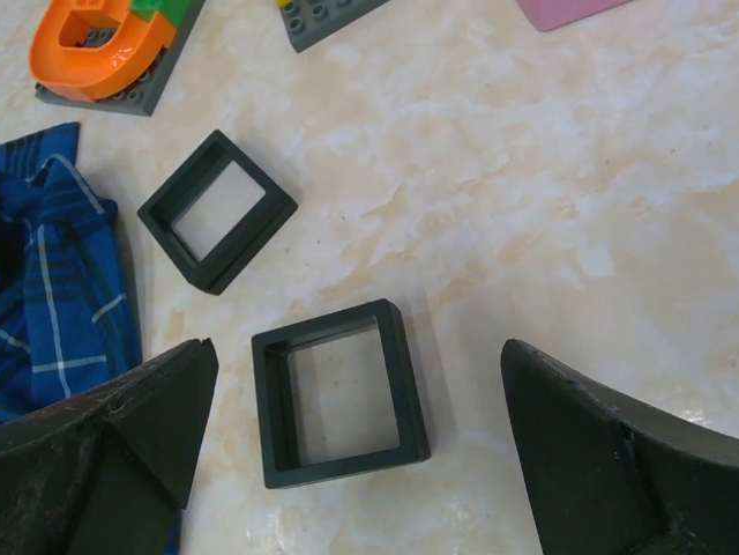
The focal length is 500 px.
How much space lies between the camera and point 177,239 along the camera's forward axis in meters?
0.295

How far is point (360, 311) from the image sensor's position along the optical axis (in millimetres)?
222

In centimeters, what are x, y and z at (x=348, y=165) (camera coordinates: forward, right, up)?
(27.2, -1.2, 6.0)

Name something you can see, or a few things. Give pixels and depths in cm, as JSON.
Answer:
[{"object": "table", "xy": [628, 232], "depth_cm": 20.9}]

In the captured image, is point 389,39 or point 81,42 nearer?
point 389,39

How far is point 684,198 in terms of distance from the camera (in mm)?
205

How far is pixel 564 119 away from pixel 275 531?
9.14 inches

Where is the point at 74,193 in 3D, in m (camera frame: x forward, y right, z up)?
(0.299, -0.178, 0.051)

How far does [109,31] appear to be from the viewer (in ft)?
1.222

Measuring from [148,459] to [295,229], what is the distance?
0.592ft

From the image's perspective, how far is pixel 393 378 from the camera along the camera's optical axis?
0.209 m

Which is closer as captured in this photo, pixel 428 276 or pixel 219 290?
pixel 428 276

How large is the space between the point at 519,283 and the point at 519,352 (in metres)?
0.090

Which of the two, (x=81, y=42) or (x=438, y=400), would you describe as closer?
(x=438, y=400)

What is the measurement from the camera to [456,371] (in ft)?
0.711

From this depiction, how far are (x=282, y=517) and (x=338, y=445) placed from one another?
0.137 ft

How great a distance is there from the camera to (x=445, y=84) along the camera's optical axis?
26.5 cm

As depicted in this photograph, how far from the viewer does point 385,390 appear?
0.226 m
